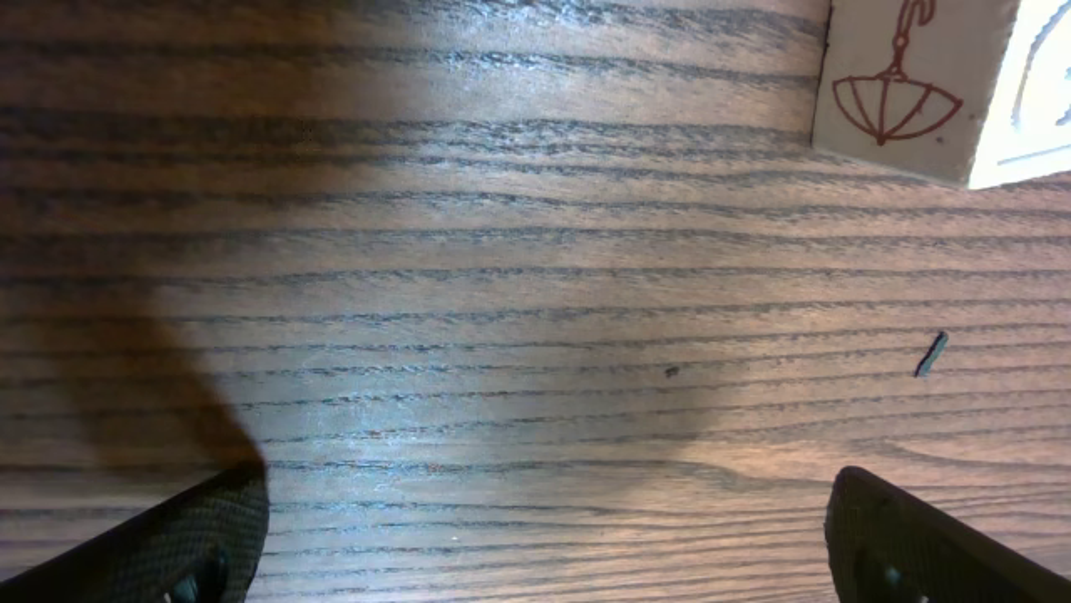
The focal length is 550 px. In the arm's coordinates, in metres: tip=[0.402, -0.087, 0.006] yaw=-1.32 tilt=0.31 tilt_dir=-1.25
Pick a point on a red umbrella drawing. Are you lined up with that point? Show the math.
Red umbrella drawing: pixel (912, 84)
Going straight down, the gripper lands at: (508, 435)
Offset right in the image ≈ 0.055 m
Offset up in the image ≈ 0.067 m
Image right, in the arm's axes = (cos(yaw), sin(yaw)) = (cos(-1.32), sin(-1.32)) = (0.248, -0.969)
Image up, in the arm's axes = (-sin(yaw), cos(yaw)) = (0.969, 0.248)
Move = offset right · image right + offset up · image up = 0.055 · (0.248, -0.969) + 0.067 · (0.969, 0.248) = (0.079, -0.037) m
Target = tip + move = (0.402, -0.087) + (0.079, -0.037) = (0.481, -0.124) m
Distance to move = √(0.079² + (-0.037)²) = 0.087 m
Lined up (within 0.02 m)? 0.087 ≥ 0.02, so no
